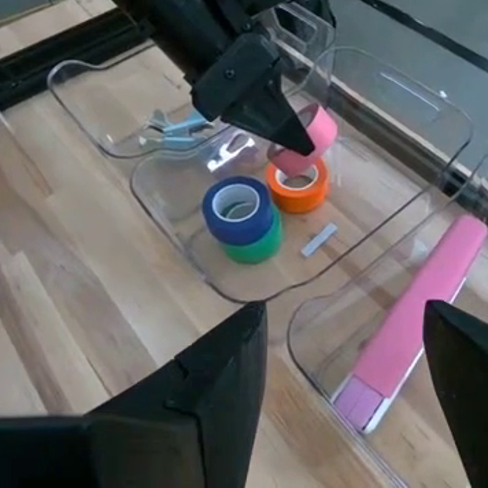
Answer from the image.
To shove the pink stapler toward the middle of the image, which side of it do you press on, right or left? right
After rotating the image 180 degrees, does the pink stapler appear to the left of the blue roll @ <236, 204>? yes
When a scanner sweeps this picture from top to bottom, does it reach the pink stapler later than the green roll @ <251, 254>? yes
